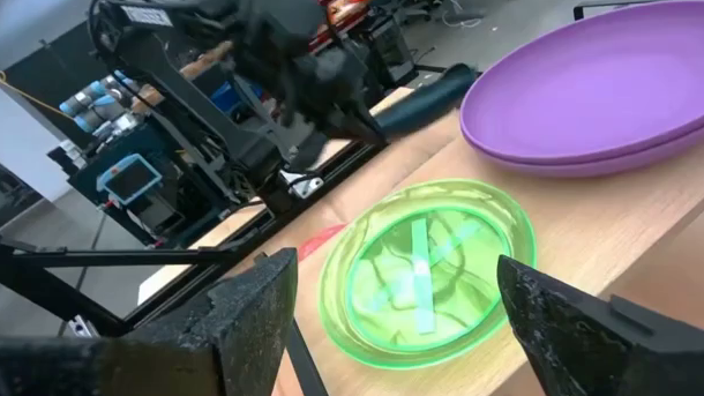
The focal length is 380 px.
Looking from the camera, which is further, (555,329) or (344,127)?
(344,127)

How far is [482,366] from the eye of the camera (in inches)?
7.82

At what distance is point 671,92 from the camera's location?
0.858 ft

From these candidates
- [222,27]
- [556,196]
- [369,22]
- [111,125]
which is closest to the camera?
[556,196]

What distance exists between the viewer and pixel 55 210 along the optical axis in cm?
473.2

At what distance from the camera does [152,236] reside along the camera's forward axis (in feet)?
8.727

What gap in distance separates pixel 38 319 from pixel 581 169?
3610 millimetres

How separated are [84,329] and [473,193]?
2.056 ft

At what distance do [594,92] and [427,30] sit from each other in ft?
12.264

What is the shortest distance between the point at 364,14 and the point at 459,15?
1.015 meters

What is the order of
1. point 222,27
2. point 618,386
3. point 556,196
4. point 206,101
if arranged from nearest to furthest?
1. point 618,386
2. point 556,196
3. point 222,27
4. point 206,101

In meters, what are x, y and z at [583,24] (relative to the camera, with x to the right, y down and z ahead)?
(0.212, -0.158, 0.336)

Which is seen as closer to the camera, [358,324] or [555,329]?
[555,329]

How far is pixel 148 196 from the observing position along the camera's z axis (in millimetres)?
2538

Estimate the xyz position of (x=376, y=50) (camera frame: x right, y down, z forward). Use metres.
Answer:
(0.193, -1.144, 2.891)

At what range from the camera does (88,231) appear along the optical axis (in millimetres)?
3773

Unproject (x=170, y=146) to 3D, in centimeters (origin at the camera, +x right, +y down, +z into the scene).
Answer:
(-128.0, -36.6, 264.1)

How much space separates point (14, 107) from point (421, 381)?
4990 millimetres

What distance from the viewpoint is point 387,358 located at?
0.228m

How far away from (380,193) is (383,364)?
16.41 inches

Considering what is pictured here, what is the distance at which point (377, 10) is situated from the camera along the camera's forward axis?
3.073 meters

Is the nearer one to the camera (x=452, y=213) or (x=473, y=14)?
(x=452, y=213)

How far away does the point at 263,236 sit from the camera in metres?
0.683
